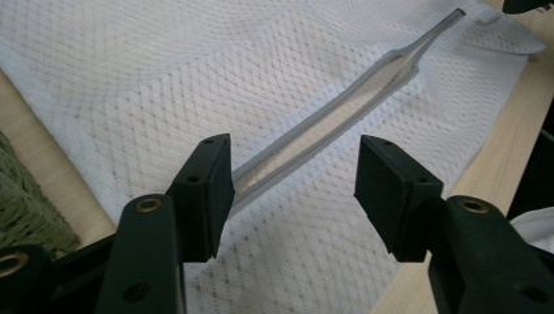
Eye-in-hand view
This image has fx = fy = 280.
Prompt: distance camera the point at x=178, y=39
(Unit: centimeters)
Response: 19.0

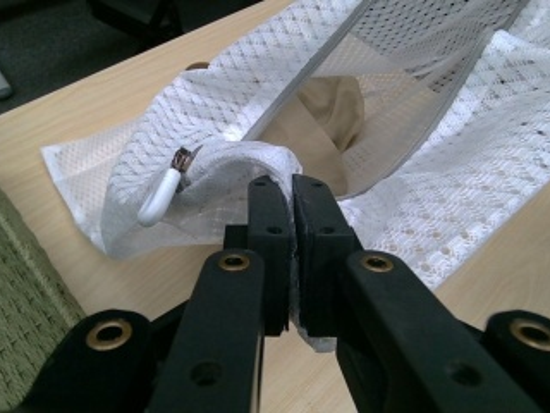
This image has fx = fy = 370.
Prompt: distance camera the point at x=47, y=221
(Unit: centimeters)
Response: 37.0

